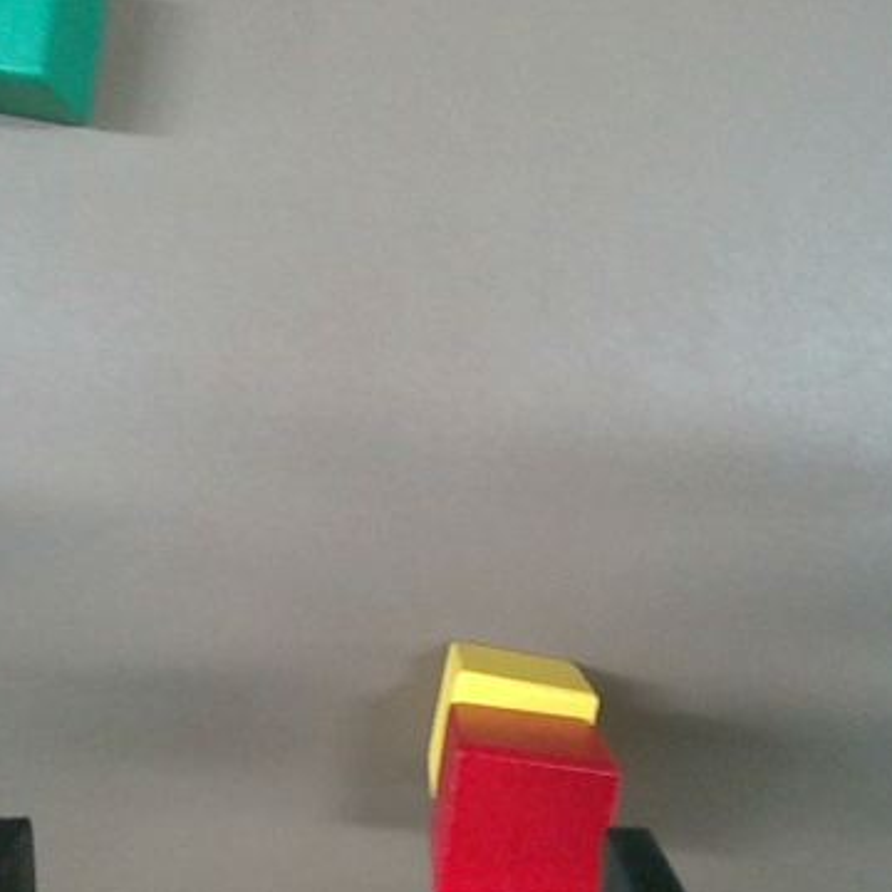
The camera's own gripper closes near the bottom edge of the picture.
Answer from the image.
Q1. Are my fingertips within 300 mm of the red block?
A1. yes

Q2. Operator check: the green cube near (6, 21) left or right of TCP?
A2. left

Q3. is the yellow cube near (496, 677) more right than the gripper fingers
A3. yes

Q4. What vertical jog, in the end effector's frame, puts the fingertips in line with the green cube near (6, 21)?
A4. up 216 mm

